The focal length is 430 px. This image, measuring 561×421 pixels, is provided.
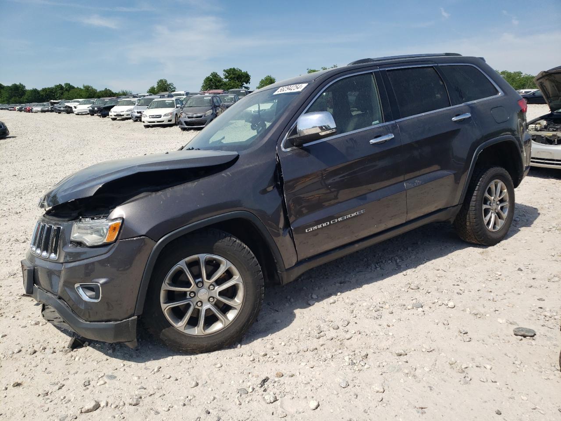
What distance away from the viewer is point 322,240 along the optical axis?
3.40 m

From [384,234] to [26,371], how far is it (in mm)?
2940

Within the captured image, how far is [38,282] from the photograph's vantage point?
2.96 m

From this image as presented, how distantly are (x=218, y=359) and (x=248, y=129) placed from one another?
6.11ft

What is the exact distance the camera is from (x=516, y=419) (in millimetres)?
2238

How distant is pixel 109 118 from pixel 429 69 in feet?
111

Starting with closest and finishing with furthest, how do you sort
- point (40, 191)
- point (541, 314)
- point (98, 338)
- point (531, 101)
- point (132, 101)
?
point (98, 338), point (541, 314), point (40, 191), point (531, 101), point (132, 101)

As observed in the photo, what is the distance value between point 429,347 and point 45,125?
34.1m

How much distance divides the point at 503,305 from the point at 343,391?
5.46 ft

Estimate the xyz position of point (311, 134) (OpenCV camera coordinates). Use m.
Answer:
(0.23, -0.56, 3.20)

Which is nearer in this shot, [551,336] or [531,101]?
[551,336]

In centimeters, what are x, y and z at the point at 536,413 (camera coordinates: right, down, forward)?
(136, 107, 227)

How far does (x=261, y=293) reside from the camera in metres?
3.13

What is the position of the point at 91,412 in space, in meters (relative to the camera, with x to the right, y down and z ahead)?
(-1.11, 1.19, 2.54)

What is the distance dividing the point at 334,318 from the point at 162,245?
1.51 metres

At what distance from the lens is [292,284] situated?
13.4 ft

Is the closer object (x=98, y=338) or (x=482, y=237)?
(x=98, y=338)

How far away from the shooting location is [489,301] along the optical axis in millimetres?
3500

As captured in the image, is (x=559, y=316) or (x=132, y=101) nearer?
(x=559, y=316)

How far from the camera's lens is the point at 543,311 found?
3309 mm

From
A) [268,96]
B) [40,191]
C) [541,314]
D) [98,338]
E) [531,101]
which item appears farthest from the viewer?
[531,101]

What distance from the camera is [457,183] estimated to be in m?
4.18

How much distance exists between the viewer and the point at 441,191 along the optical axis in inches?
160
